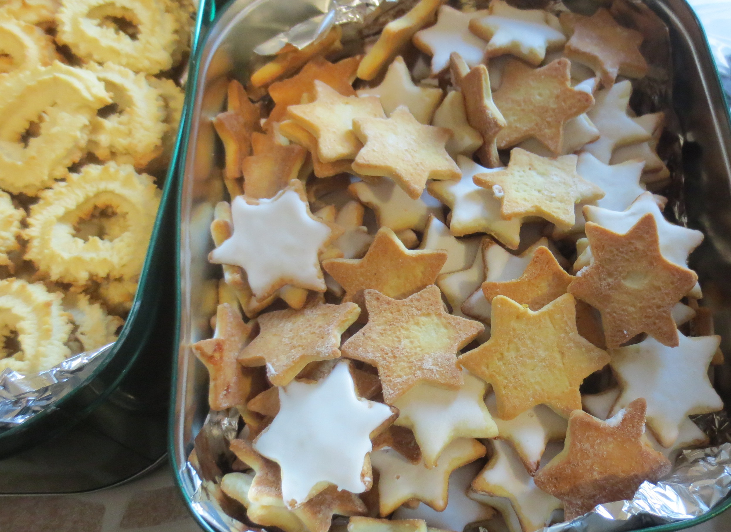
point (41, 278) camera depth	10.3 inches
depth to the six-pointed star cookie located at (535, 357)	9.4 inches
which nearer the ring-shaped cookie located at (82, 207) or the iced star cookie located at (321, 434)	the iced star cookie
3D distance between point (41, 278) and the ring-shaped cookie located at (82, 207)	1.2 inches
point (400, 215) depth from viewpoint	10.6 inches
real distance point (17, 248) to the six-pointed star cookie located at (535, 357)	7.5 inches
